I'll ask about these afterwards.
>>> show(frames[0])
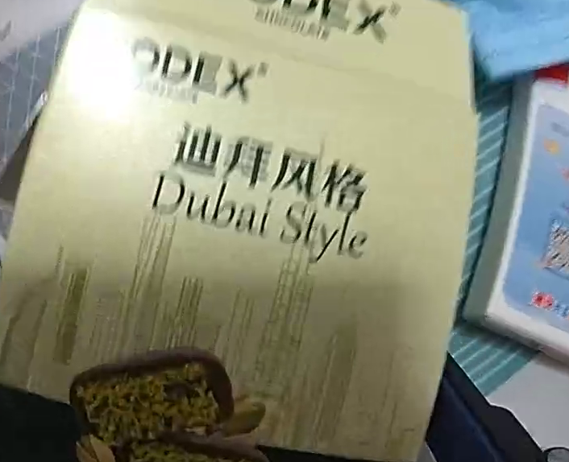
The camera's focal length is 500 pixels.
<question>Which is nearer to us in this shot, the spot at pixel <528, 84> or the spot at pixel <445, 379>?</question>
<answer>the spot at pixel <445, 379></answer>
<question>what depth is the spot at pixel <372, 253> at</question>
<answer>8.7 centimeters</answer>
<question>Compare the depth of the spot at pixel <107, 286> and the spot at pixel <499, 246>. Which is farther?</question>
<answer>the spot at pixel <499, 246></answer>
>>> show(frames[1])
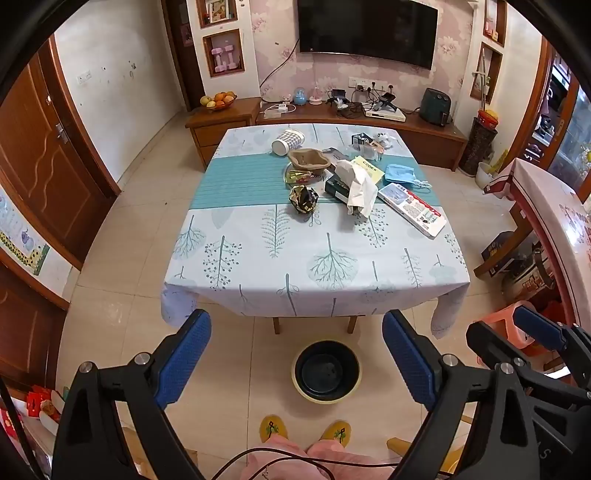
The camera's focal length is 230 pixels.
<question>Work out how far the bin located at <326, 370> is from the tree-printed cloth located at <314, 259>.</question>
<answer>69.4 centimeters</answer>
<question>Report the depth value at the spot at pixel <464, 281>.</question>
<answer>38.6 centimeters</answer>
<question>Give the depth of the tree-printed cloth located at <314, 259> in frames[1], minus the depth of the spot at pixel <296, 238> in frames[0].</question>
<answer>35.3 centimeters</answer>
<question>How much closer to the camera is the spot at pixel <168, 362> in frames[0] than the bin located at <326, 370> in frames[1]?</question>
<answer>81.6 centimeters</answer>
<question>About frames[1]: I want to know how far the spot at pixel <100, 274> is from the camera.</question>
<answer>120.2 centimeters</answer>
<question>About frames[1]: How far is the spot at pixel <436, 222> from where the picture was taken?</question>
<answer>46.4 centimeters</answer>
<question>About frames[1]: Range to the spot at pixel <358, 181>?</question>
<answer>43.2 centimeters</answer>
